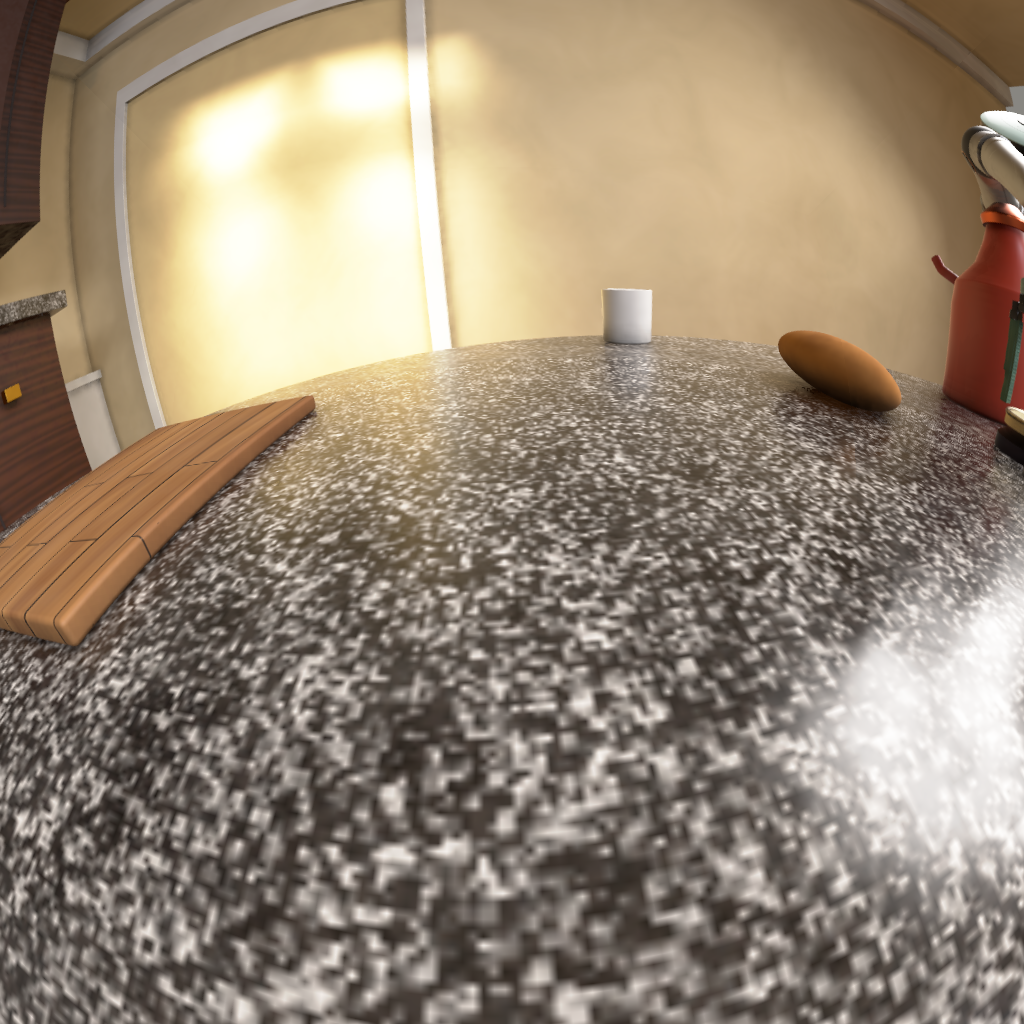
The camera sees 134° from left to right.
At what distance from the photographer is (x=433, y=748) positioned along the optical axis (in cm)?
11.0

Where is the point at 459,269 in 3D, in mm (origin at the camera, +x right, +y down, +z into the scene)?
(-176, -813, 1313)

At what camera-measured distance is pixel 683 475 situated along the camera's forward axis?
0.809ft

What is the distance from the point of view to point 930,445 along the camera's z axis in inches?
10.92

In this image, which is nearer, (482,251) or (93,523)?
(93,523)

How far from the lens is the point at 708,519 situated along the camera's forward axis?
20.3 cm

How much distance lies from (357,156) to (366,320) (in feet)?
1.947

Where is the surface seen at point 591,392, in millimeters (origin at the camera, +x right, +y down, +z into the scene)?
(79, -118, 419)

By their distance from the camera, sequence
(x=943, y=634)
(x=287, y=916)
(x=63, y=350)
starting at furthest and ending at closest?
(x=63, y=350) → (x=943, y=634) → (x=287, y=916)

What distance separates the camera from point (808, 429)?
31.0 cm

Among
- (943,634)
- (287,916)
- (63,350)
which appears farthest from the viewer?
(63,350)

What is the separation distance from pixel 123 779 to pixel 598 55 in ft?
6.215

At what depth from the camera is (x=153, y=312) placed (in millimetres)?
1223

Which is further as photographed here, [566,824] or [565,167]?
[565,167]

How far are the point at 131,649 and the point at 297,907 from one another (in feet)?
0.474

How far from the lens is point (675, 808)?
0.286 feet

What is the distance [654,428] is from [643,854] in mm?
292

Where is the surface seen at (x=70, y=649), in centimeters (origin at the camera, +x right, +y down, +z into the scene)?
(-22.2, 6.9, 13.3)

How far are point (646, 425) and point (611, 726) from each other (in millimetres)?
261

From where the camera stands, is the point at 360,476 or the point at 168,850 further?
the point at 360,476

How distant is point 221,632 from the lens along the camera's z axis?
152mm

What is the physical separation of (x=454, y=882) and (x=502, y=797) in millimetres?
26

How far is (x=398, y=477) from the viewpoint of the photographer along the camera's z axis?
271mm
